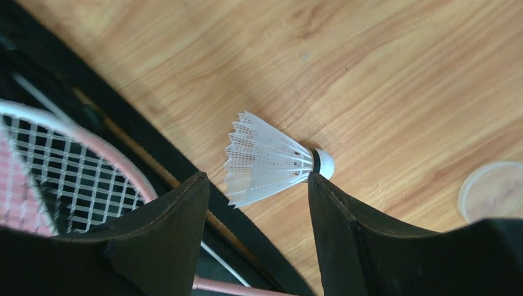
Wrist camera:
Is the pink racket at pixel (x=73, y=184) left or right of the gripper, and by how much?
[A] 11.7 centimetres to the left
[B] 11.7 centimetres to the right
A
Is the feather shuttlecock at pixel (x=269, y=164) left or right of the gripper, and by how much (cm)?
1.4 centimetres to the right
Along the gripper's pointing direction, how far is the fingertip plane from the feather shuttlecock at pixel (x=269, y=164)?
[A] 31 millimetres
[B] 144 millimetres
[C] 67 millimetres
A
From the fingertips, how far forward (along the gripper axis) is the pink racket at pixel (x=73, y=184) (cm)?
1.0 centimetres
